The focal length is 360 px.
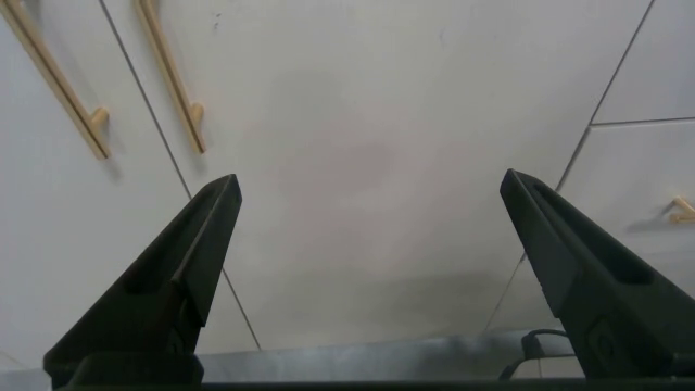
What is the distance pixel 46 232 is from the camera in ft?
1.272

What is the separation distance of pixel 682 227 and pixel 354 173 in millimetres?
476

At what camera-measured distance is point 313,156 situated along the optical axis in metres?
0.339

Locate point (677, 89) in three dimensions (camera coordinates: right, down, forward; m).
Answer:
(0.303, -0.101, 0.316)

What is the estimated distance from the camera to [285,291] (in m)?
0.521

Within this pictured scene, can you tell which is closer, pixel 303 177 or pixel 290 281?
pixel 303 177

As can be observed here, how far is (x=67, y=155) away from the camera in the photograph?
1.037ft

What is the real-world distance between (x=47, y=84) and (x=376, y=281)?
0.429 m

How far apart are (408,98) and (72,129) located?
290mm

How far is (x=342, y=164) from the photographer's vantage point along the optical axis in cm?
34.8

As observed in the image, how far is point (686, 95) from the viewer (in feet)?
1.055

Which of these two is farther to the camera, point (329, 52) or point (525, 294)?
point (525, 294)

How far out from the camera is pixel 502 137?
0.339 metres

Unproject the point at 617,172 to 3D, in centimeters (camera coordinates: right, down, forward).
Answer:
(30.4, -3.1, 38.7)

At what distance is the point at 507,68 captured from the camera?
0.287m

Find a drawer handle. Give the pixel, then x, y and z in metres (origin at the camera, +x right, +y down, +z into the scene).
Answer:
[681, 209], at (0.431, 0.012, 0.442)

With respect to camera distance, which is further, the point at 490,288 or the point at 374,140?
the point at 490,288

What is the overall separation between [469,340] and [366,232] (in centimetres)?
48.8
